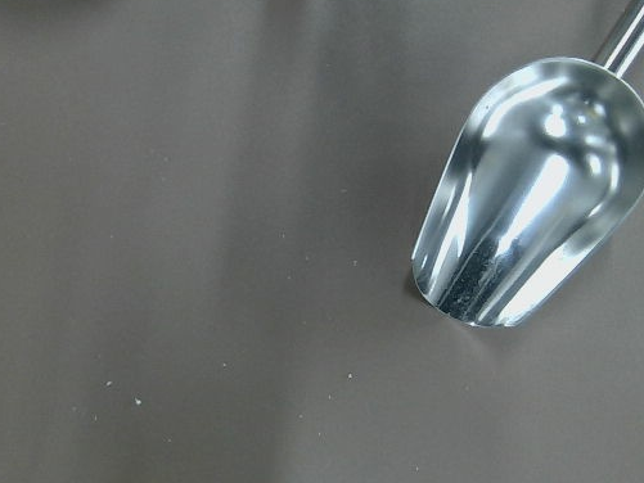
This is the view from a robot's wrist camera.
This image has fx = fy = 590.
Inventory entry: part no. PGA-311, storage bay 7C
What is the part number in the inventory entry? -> PGA-311
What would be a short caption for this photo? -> Shiny metal scoop on a speckled surface
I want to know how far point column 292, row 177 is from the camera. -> 34.4 cm
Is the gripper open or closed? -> You can't tell, because no gripper fingers are clearly visible in the photo.
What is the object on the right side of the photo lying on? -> It is lying on a flat, grey-brown surface.
